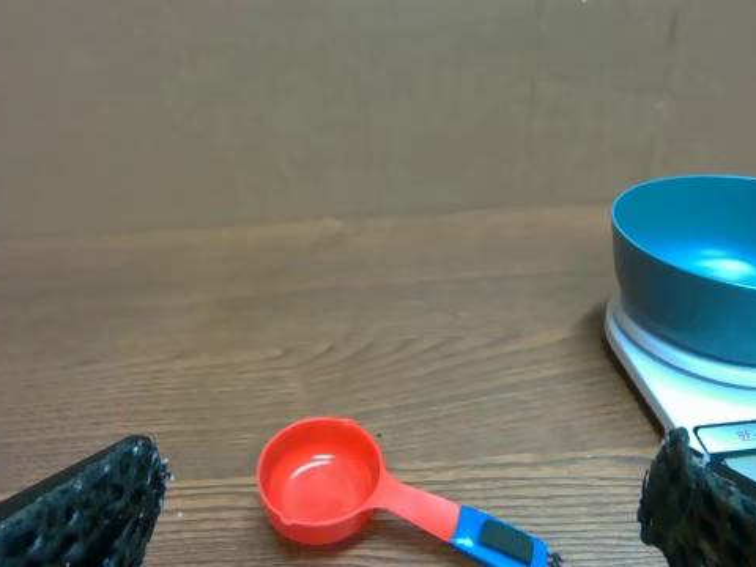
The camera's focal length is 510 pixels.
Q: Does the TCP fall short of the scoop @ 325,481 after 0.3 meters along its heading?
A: No
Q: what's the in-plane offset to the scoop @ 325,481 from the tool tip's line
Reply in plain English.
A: The alignment correction needed for the scoop @ 325,481 in the gripper frame is 0.048 meters left and 0.146 meters down.
